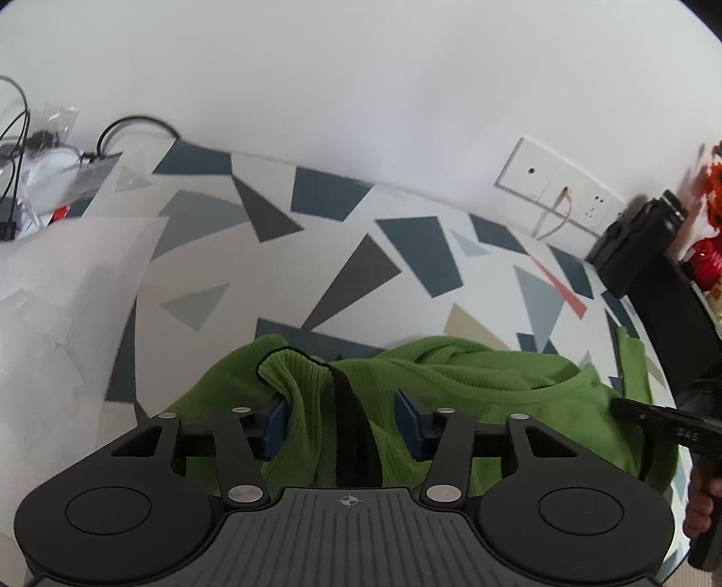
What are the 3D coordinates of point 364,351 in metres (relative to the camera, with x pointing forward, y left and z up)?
(0.276, -0.016, -0.030)

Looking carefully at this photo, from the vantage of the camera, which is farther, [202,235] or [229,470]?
[202,235]

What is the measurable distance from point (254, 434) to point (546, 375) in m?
0.257

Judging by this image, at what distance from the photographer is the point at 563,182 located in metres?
0.441

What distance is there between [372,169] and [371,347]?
11.57 inches

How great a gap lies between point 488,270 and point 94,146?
2.000 ft

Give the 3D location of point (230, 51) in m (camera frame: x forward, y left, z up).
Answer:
(0.308, 0.144, 0.332)

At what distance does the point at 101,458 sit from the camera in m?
0.062

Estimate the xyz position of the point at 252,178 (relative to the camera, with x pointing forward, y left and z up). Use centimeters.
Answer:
(39.2, 11.6, 17.4)

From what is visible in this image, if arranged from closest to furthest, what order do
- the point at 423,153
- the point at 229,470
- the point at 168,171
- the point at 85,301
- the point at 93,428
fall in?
the point at 229,470, the point at 93,428, the point at 85,301, the point at 168,171, the point at 423,153

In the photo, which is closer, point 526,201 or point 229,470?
point 229,470

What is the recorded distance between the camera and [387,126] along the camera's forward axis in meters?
0.402

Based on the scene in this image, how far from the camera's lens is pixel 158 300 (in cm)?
25.2

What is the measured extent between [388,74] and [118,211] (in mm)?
365

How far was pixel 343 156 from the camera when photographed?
43.8 centimetres

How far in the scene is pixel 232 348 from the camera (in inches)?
9.61

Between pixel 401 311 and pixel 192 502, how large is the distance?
27.8 centimetres

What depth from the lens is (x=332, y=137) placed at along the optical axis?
0.416 metres

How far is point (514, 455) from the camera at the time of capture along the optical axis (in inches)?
2.79

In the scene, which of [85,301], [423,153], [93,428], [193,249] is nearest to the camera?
[93,428]

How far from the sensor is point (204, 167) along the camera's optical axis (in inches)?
15.08

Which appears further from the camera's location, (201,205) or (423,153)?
(423,153)

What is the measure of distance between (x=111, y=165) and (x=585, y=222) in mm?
781
